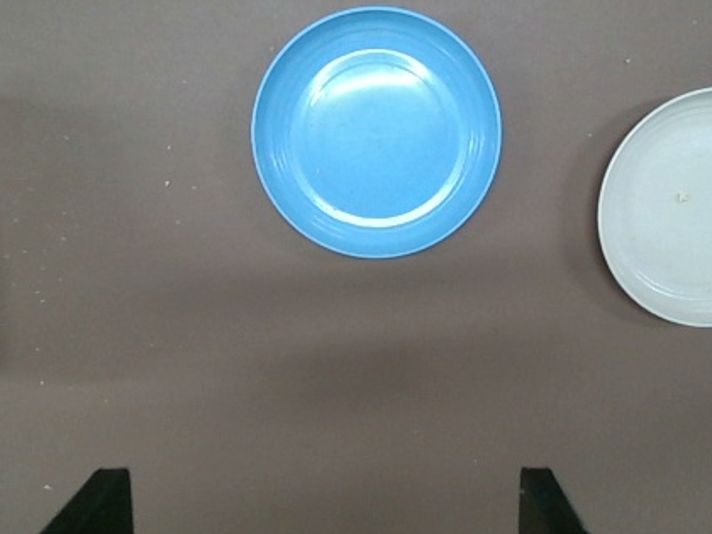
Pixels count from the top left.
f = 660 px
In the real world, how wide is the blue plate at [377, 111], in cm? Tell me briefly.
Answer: The width of the blue plate at [377, 111] is 19.9 cm.
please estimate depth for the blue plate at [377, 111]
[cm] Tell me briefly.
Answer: Along the camera's viewing axis, the blue plate at [377, 111] is 53.8 cm out.
